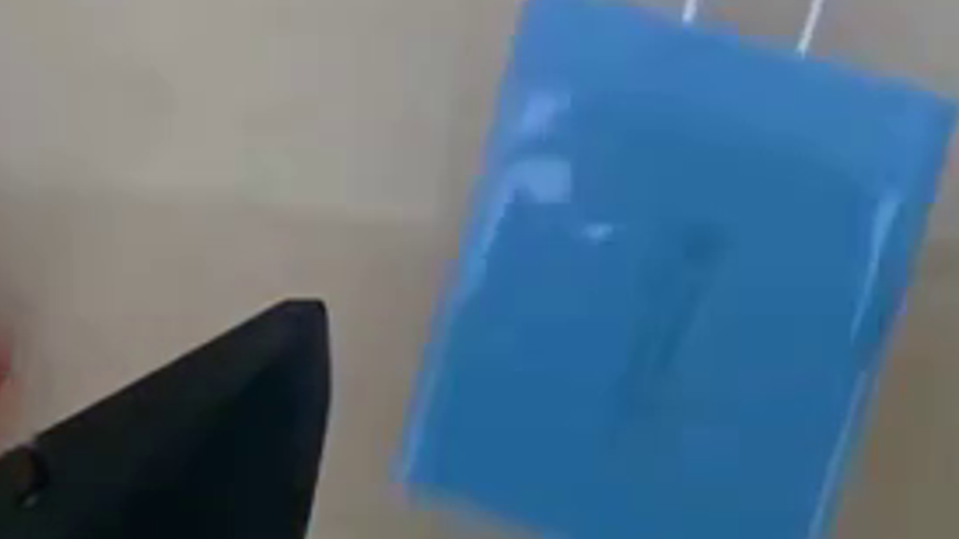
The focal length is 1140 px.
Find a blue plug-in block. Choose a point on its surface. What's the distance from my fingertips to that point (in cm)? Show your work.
Where the fingertips would meet: pixel (673, 350), depth ≈ 10.9 cm
Blue plug-in block: pixel (677, 344), depth ≈ 11.0 cm
Ahead = object depth − fingertip depth = 11.0 − 10.9 = 0.1 cm
Right of the fingertips ≈ 0.0 cm
Down from the fingertips ≈ 0.0 cm
Straight-line distance = √(ahead² + right² + down²) = √(0.1² + 0.0² + 0.0²) = 0.1 cm
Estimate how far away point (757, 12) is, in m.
0.139
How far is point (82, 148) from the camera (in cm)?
14.9
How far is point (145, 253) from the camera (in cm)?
14.7
